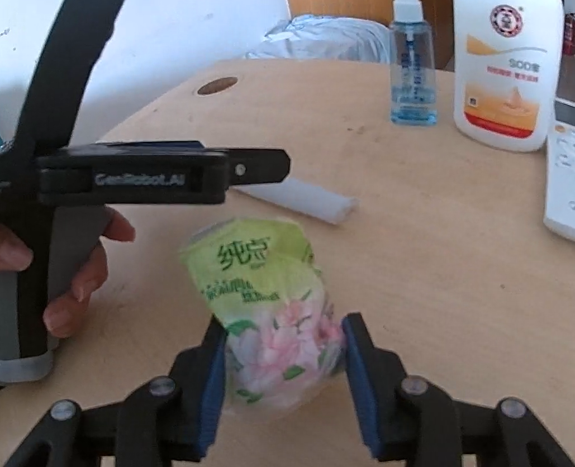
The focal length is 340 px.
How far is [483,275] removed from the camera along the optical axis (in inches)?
6.20

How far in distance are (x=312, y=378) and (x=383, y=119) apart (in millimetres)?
244

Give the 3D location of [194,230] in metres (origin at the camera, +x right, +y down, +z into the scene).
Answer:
(-0.064, -0.002, 0.229)

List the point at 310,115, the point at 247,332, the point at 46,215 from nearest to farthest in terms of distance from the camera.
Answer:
the point at 247,332, the point at 46,215, the point at 310,115

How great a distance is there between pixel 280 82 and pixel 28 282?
347mm

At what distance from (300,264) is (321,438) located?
7.3cm

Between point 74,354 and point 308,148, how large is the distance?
22.9 cm

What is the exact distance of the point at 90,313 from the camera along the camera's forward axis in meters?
0.20

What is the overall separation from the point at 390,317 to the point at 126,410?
125 millimetres

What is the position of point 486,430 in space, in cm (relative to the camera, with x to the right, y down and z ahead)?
(4.7, 4.6, 6.0)

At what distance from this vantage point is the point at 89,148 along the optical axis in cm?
13.0

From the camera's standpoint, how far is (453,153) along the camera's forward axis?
0.23m

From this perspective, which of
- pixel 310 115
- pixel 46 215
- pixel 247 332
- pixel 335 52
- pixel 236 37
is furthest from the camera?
pixel 236 37

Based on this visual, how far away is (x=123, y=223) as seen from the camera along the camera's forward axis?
0.592 ft

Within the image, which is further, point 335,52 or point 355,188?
point 335,52

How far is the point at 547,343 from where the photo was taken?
0.12 metres

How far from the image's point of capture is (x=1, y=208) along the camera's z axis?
10.4 centimetres

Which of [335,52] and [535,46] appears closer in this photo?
[535,46]

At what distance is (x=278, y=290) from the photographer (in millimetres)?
114

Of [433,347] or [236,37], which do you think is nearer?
[433,347]

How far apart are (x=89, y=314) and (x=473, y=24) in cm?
32.1

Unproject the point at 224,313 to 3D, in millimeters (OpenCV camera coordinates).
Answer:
(-20, 26, 107)

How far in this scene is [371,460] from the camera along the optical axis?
0.11 metres
